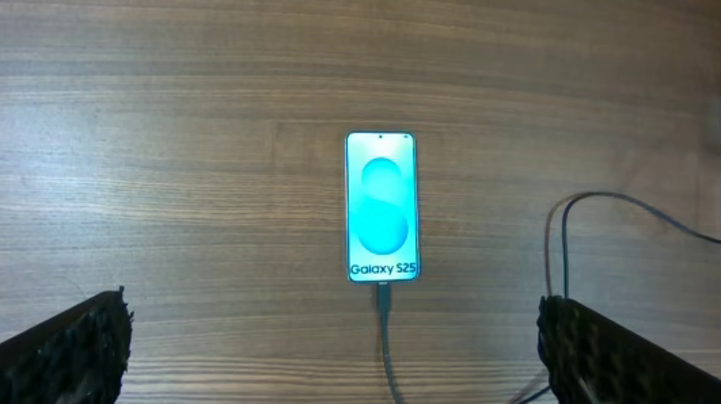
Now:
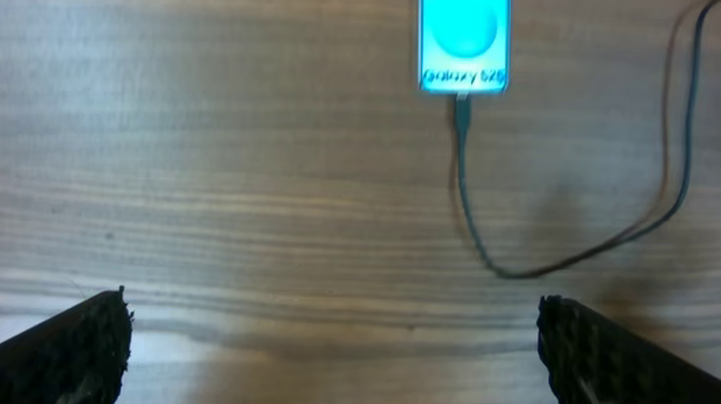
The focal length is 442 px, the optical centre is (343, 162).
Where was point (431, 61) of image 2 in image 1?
[356, 258]
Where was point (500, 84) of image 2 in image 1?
[412, 274]
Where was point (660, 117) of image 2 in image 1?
[544, 292]
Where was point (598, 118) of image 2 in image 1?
[494, 295]
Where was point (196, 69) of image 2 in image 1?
[165, 269]
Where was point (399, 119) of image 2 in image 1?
[332, 304]
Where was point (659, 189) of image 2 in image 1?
hidden
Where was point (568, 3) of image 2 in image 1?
[463, 205]
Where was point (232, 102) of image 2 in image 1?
[194, 294]
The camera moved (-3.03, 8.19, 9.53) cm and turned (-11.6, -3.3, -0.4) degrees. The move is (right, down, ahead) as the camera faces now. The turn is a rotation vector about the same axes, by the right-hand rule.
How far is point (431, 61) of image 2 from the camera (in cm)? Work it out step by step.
Match in image 1: (356, 258)
Lens distortion: small
Without the rotation = (356, 258) rotated by (11.6, 3.3, 0.4) degrees = (381, 167)
Shift in y = 167 - 61 = 106 px
Pixels from centre = 167 - 162 = 5 px
Depth = (focal length * move down - pixels from centre * move ahead) / shift = (442 * 8.19 - 5 * 9.53) / 106 = (3619.98 - 47.65) / 106 = 3572.33 / 106 = 33.7 cm
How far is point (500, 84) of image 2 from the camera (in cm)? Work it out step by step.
Match in image 1: (412, 274)
Lens distortion: small
Without the rotation = (412, 274) rotated by (11.6, 3.3, 0.4) degrees = (435, 183)
Shift in y = 183 - 84 = 99 px
Pixels from centre = 183 - 162 = 21 px
Depth = (focal length * move down - pixels from centre * move ahead) / shift = (442 * 8.19 - 21 * 9.53) / 99 = (3619.98 - 200.13) / 99 = 3419.85 / 99 = 34.5 cm
